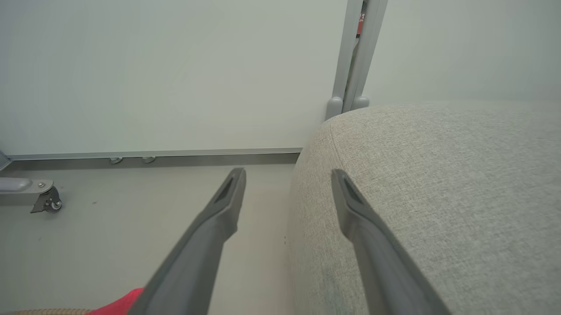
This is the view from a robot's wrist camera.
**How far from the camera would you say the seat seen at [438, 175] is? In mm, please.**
Roughly 170 millimetres from the viewpoint.

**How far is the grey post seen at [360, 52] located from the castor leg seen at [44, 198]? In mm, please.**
Estimated: 887 millimetres.

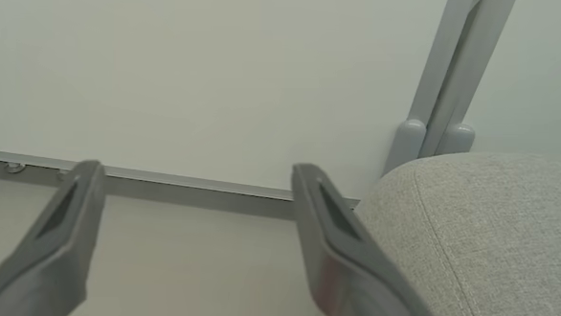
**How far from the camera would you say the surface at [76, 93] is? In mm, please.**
Roughly 726 millimetres from the viewpoint.

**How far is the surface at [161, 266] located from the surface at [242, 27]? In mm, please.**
Estimated: 400 millimetres.

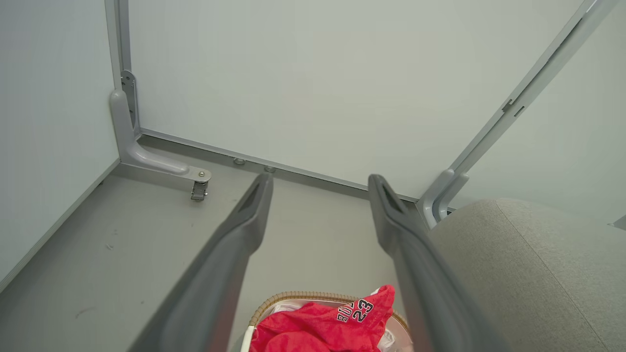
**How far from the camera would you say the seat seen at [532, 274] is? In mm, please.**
Roughly 413 millimetres from the viewpoint.

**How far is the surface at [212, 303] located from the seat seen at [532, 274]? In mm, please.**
Estimated: 572 millimetres.

